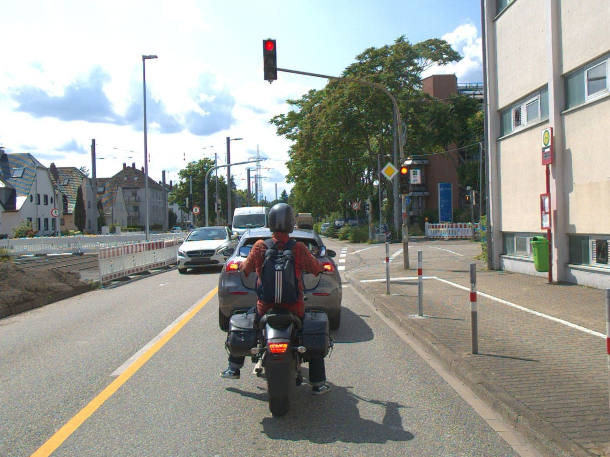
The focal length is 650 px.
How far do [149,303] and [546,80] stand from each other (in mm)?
9854

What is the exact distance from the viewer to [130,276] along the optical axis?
72.1 feet

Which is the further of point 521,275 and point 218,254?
point 218,254

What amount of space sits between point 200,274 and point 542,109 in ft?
37.5

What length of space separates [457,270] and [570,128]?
5939mm

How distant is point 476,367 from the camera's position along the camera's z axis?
6541 millimetres

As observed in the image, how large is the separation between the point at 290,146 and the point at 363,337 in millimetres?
59093

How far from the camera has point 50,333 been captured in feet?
32.3

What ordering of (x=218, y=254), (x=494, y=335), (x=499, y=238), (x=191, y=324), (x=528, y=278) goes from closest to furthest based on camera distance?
(x=494, y=335) → (x=191, y=324) → (x=528, y=278) → (x=499, y=238) → (x=218, y=254)

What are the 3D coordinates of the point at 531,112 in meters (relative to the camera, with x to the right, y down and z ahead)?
(6.35, -3.13, 18.26)

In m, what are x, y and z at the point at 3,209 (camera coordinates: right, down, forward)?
(-31.14, -1.91, 68.12)

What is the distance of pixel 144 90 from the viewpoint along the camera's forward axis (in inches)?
1128

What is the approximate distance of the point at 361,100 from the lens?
162 feet

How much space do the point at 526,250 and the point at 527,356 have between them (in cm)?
1046

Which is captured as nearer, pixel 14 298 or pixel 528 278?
pixel 14 298

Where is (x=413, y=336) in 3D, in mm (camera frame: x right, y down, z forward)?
(1478, 1412, 8954)

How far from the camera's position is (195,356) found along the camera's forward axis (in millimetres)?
7542

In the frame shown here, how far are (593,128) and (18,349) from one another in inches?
422

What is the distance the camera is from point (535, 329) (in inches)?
331

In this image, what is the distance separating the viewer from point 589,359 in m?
6.63

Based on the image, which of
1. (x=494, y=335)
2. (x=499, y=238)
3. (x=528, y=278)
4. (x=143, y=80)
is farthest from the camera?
(x=143, y=80)

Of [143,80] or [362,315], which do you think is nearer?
[362,315]

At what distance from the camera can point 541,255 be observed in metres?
14.0
